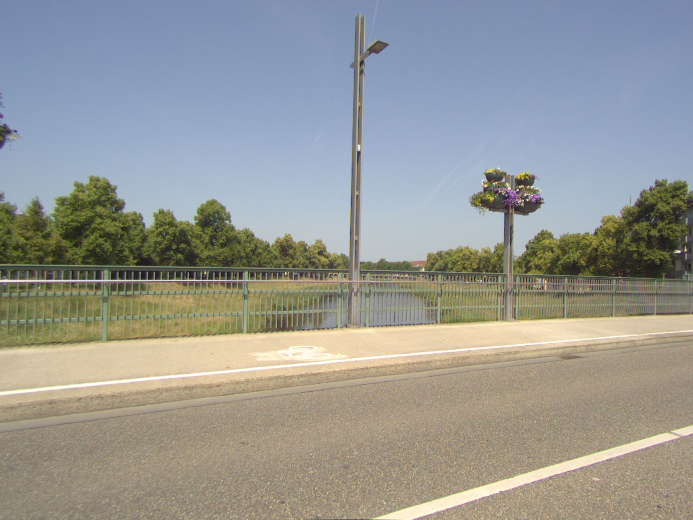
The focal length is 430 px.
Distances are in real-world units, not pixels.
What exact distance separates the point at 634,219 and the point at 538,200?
236 feet

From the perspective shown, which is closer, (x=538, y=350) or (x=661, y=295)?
(x=538, y=350)

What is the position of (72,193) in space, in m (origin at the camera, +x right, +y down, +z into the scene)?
(-36.30, -8.38, 57.13)

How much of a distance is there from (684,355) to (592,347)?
4.94 ft

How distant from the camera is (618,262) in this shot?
7226 cm

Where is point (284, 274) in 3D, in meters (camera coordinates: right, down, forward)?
(-1.30, 0.31, 9.00)

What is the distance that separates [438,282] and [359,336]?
3447 mm

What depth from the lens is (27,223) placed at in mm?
52409

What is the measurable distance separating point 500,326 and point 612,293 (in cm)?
681

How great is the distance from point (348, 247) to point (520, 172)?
19.2ft

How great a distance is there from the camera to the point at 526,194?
11.8 meters

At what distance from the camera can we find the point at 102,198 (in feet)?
217

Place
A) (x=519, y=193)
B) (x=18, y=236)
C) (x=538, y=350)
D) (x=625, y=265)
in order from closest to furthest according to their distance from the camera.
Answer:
(x=538, y=350) → (x=519, y=193) → (x=18, y=236) → (x=625, y=265)

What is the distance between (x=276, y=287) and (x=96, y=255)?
60.4 meters

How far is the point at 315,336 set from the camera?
829 cm

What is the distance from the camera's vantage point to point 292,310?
30.2 ft

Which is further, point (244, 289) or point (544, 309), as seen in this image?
point (544, 309)

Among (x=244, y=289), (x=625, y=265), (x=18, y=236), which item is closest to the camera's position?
(x=244, y=289)

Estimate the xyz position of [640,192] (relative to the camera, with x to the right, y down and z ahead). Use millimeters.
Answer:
(46121, -10106, 66182)

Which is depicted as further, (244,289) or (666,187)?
(666,187)

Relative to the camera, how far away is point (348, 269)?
32.2ft

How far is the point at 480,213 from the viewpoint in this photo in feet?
38.6

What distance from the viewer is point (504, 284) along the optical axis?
11973mm
